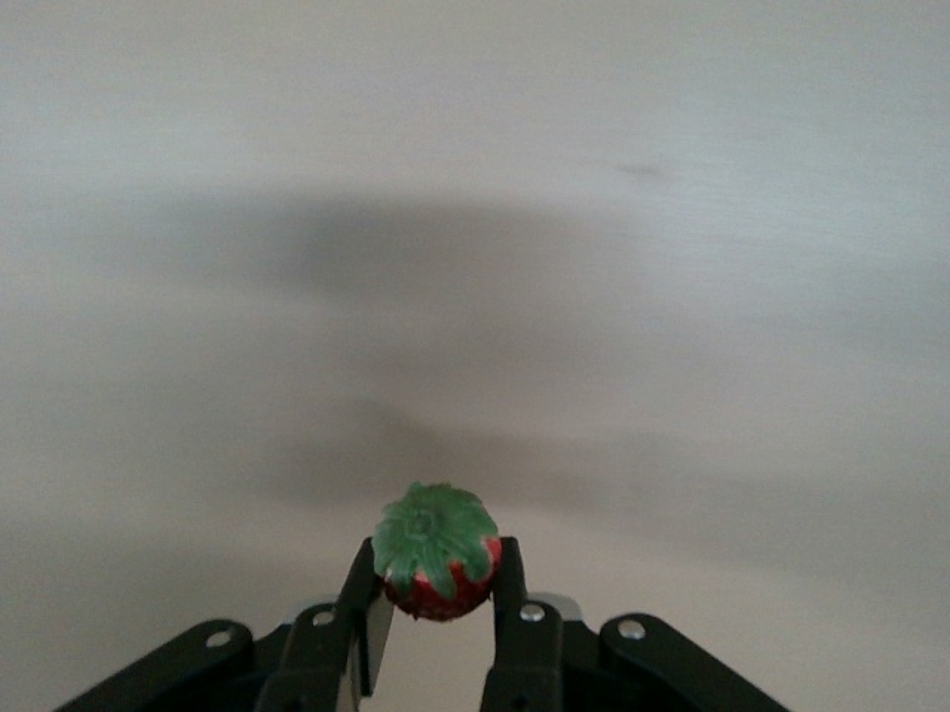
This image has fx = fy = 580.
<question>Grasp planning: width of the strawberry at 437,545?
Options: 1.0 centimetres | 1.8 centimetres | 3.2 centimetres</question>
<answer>3.2 centimetres</answer>
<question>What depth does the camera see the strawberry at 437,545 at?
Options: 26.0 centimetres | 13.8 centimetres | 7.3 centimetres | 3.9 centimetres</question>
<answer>13.8 centimetres</answer>
